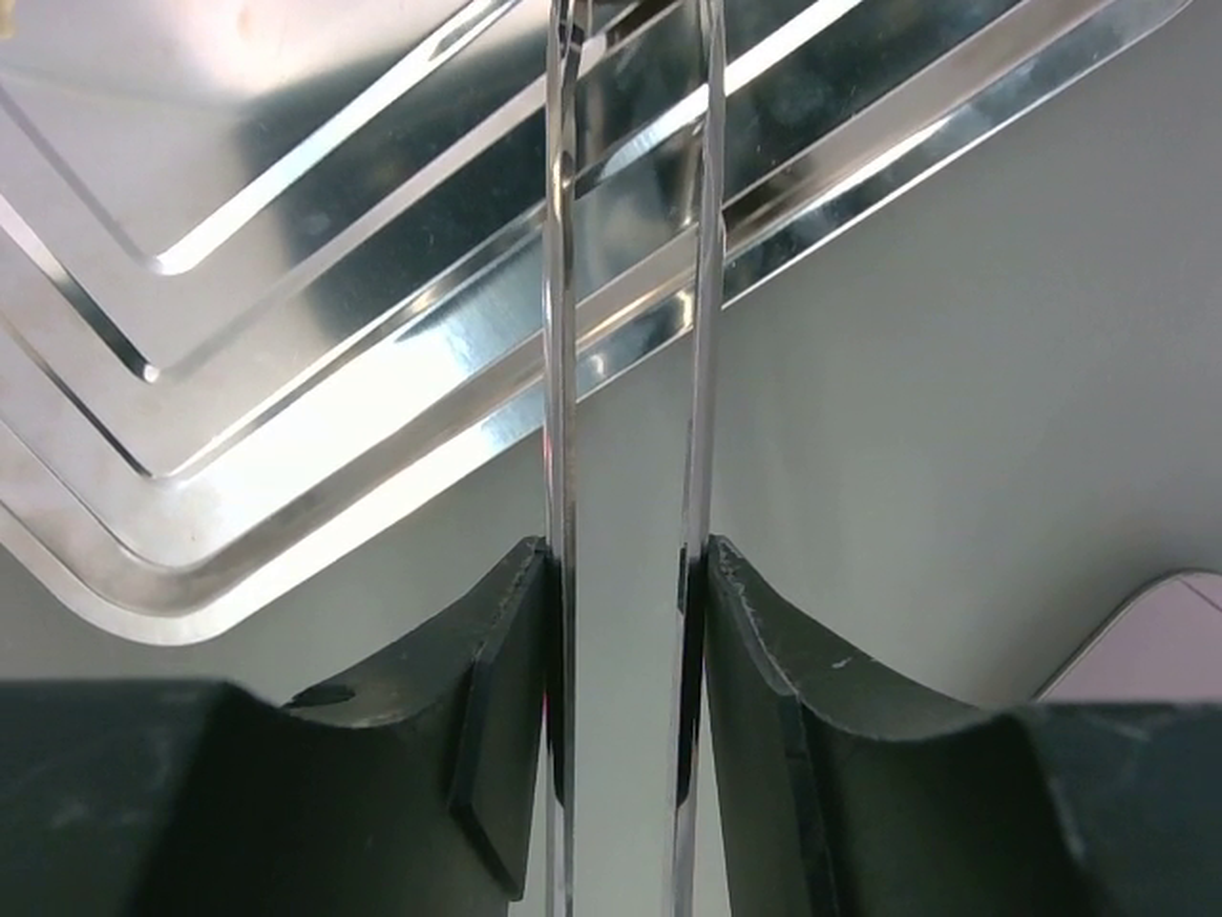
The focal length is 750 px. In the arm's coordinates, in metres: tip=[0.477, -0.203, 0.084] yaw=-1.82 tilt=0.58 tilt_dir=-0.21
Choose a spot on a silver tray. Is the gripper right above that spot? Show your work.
Silver tray: at (270, 205)
Going straight down, the gripper lands at: (633, 467)
Gap right in the image ≈ -0.092 m
Gap up in the image ≈ 0.069 m
Image right, in the arm's axes = (cos(yaw), sin(yaw)) = (cos(-1.82), sin(-1.82)) = (-0.247, -0.969)
Image up, in the arm's axes = (-sin(yaw), cos(yaw)) = (0.969, -0.247)
Move = gap right * image right + gap up * image up = -0.092 * (-0.247, -0.969) + 0.069 * (0.969, -0.247) = (0.090, 0.072) m
Goal = tip + move = (0.477, -0.203) + (0.090, 0.072) = (0.567, -0.131) m
Length of the move = sqrt(0.090^2 + 0.072^2) = 0.115 m
Lined up (within 0.02 m)? 0.115 >= 0.02, so no
